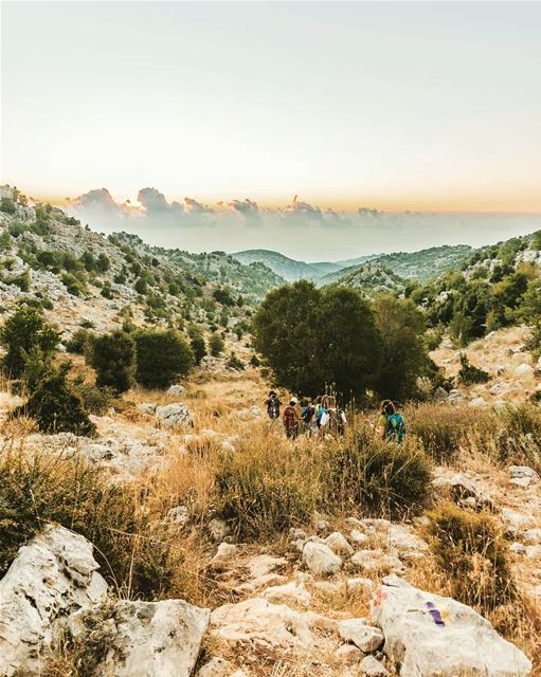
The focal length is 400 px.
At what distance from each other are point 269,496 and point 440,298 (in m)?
60.7

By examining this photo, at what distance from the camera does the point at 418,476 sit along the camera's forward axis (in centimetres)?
581

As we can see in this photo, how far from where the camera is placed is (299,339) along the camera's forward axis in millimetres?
21375

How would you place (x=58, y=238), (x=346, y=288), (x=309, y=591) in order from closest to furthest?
(x=309, y=591) → (x=346, y=288) → (x=58, y=238)

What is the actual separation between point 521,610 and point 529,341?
88.2ft

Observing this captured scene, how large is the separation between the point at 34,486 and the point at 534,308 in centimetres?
3320

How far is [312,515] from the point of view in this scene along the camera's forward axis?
4781 mm

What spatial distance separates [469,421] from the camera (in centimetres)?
1001

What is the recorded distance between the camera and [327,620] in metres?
2.89

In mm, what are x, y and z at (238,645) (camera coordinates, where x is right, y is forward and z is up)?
(-205, 2594, -1987)

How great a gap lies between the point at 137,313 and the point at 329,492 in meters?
51.0

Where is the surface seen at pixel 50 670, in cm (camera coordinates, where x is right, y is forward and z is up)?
(-109, 198, -164)

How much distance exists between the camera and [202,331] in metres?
54.7

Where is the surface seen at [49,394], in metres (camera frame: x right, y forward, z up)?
(-5.25, 9.52, -1.32)

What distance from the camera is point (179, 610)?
239 centimetres

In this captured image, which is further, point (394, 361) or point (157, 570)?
point (394, 361)

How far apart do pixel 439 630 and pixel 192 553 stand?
2.26 metres

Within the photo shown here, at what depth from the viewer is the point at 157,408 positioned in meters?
16.0

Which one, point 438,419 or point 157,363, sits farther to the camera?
point 157,363

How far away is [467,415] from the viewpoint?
1056cm

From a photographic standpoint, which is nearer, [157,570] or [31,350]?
[157,570]

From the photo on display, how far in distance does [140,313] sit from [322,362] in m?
38.7

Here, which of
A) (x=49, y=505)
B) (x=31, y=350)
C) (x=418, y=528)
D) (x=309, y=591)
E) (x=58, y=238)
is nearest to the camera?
(x=49, y=505)
